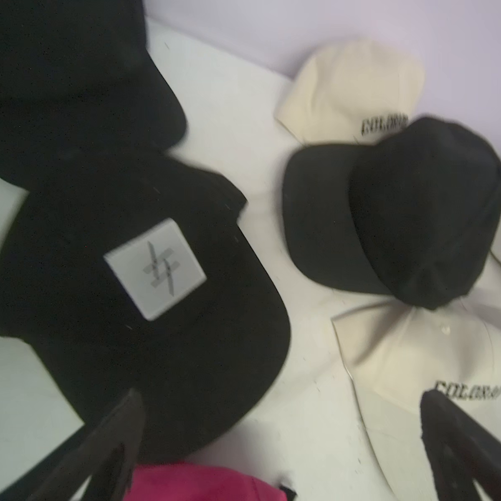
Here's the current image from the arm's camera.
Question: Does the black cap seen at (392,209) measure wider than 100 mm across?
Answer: yes

